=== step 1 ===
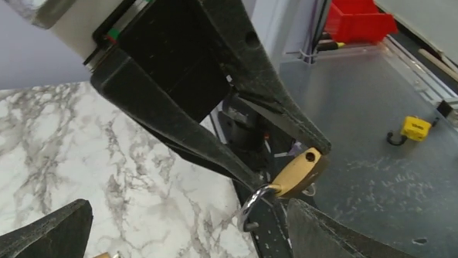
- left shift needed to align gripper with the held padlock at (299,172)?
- nope
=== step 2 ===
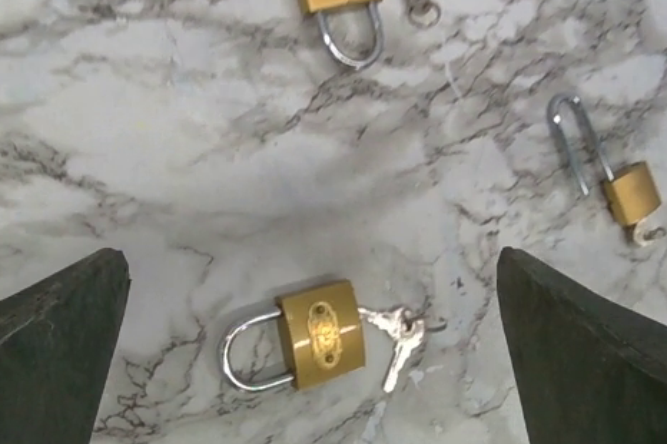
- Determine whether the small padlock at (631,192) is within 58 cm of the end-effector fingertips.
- yep
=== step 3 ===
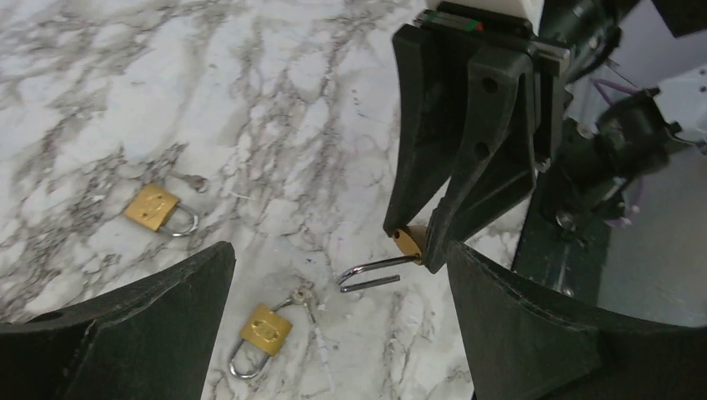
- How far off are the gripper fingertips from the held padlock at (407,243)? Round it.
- 8 cm
